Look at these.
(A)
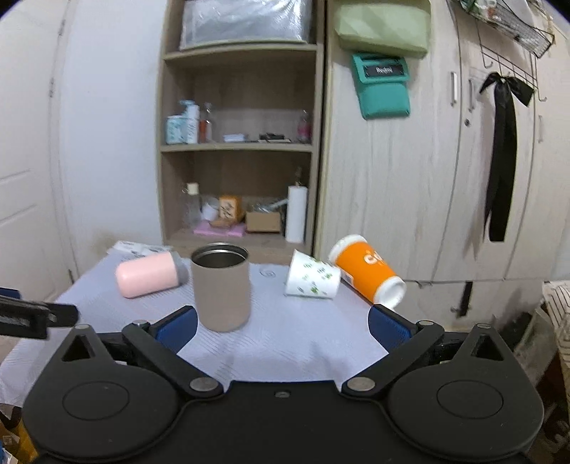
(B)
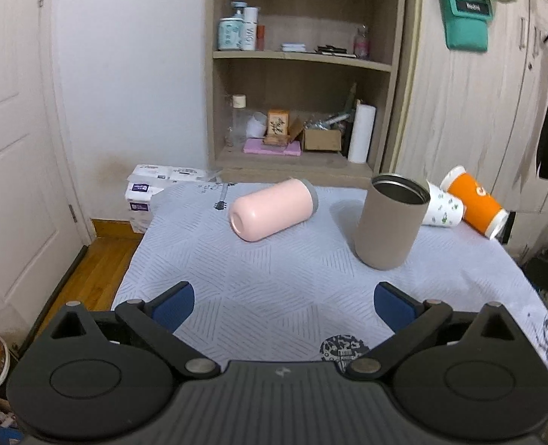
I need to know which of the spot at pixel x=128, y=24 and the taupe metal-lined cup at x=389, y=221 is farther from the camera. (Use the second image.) The spot at pixel x=128, y=24.
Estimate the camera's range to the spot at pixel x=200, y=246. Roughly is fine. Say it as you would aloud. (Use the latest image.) Three hundred fifty-two millimetres.
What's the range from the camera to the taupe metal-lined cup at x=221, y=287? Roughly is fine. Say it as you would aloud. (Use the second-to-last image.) Three hundred six millimetres.
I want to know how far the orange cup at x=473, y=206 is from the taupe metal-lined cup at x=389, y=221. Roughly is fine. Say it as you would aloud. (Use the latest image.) Two hundred forty-nine millimetres.
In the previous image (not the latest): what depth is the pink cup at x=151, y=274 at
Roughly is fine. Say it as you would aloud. Three hundred eighty-seven millimetres.
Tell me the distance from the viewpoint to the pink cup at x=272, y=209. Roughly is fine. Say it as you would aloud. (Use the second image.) Three hundred fifty-three millimetres.
